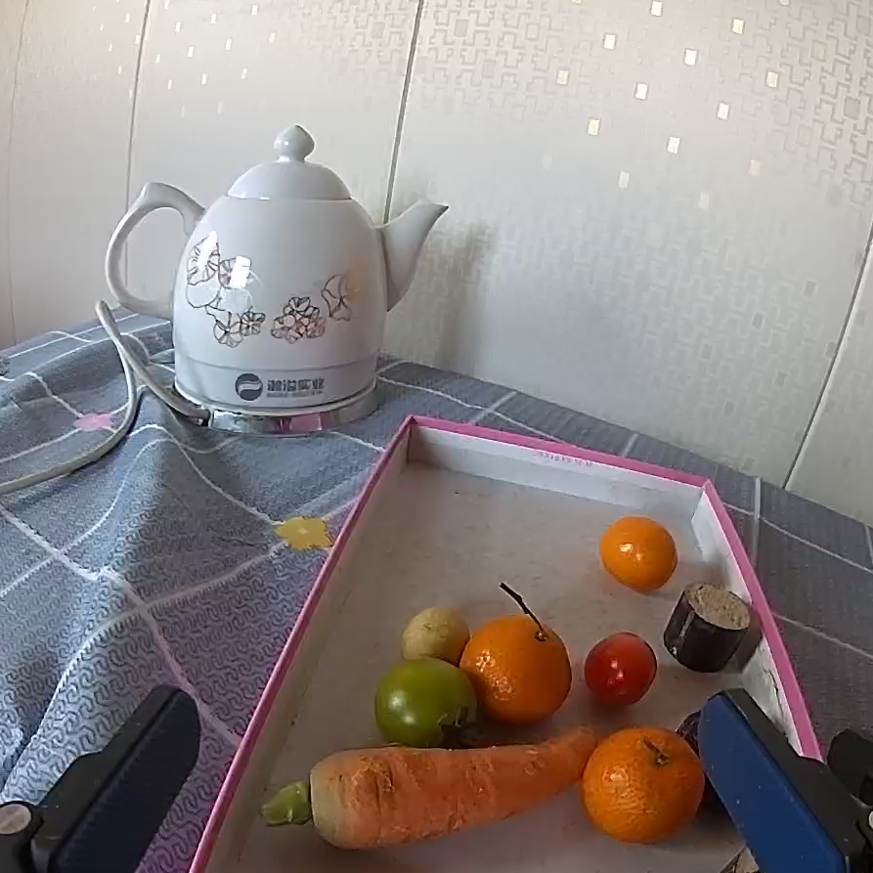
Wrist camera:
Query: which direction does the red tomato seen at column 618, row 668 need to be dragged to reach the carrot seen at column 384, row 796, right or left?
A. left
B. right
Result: A.
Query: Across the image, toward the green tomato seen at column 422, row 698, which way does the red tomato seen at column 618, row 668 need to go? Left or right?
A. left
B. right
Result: A.
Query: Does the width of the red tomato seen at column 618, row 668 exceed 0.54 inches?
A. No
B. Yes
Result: B.
